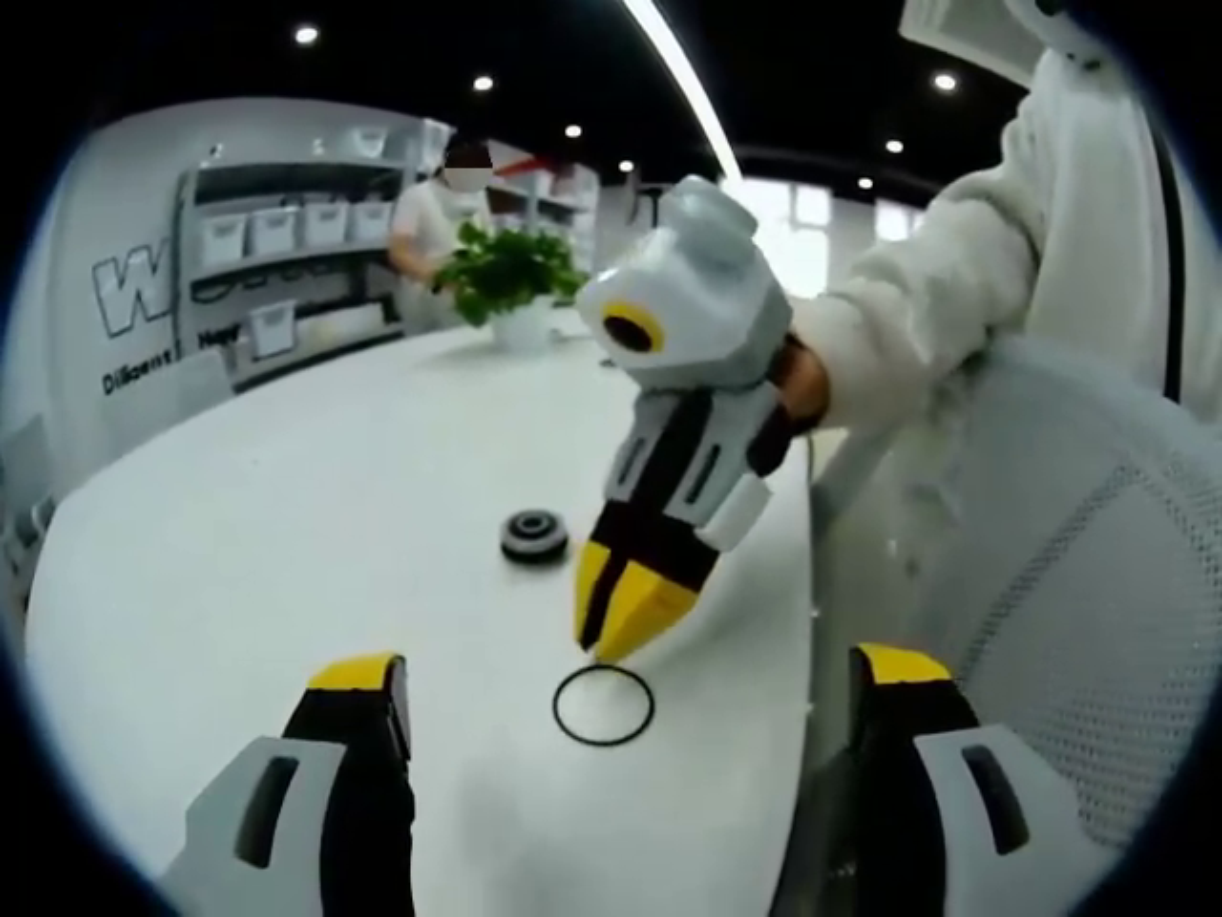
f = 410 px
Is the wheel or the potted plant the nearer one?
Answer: the wheel
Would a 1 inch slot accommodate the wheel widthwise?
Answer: no
